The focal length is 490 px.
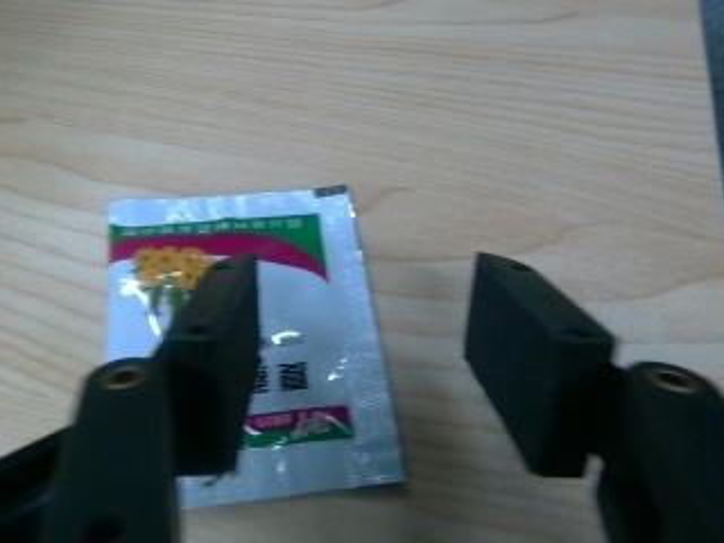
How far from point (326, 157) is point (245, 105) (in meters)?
0.04

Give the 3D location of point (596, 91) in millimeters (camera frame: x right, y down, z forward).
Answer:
(78, -60, 172)

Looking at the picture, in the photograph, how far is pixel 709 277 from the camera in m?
0.14

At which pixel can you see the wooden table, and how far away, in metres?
(469, 111), 0.167 metres

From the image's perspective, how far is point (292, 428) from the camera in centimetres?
11.1

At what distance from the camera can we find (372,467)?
0.11 m

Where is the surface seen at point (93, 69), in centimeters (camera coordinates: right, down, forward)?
(-10.2, -7.7, 17.7)

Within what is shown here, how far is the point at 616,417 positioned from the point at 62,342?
12.7cm

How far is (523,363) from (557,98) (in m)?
0.12

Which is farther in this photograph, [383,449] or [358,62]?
[358,62]

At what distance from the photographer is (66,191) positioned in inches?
5.86

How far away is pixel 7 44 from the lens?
18.3 centimetres

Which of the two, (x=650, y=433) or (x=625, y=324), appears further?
(x=625, y=324)

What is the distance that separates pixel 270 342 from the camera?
121 mm

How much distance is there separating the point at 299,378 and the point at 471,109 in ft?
0.35

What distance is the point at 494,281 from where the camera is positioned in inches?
3.50

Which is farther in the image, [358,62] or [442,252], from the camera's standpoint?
[358,62]

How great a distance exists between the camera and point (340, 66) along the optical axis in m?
0.18

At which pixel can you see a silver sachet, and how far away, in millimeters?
(313,340), 122 millimeters
